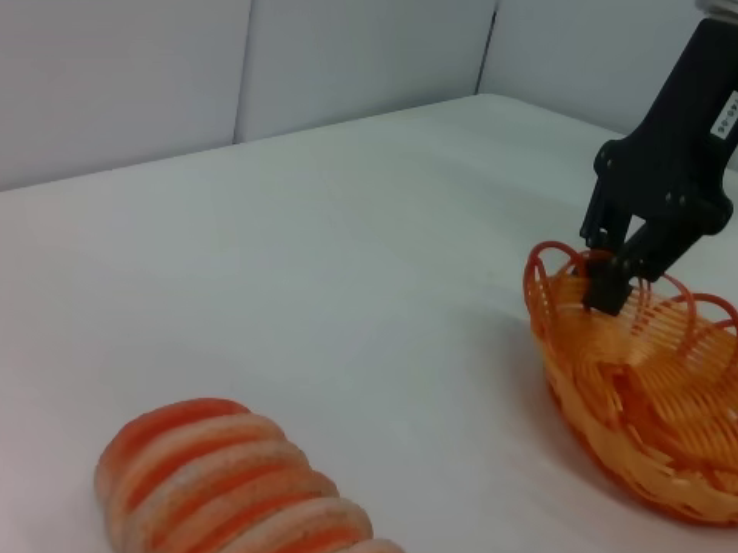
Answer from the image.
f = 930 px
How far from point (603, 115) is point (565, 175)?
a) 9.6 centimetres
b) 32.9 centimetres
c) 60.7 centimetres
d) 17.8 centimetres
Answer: d
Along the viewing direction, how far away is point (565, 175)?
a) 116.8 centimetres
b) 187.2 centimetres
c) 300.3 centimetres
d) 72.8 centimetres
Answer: d
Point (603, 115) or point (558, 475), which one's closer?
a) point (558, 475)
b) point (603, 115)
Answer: a
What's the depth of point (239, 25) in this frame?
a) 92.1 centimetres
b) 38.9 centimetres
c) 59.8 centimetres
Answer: c
